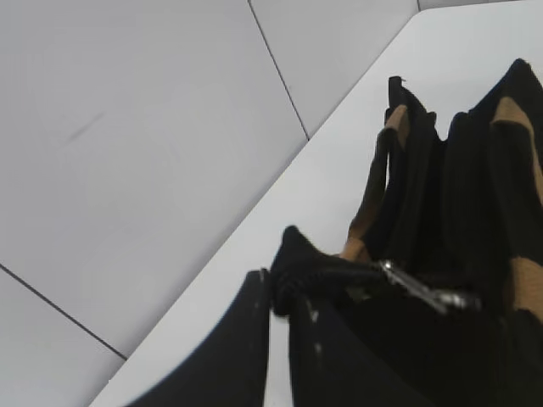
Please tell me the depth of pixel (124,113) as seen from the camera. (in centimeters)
40.5 cm.
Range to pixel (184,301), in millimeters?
429 mm.
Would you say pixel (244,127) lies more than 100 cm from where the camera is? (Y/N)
N.
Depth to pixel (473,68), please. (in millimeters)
502 mm.
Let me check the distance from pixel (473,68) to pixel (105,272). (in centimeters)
47.9 cm.
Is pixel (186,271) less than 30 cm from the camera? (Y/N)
N.
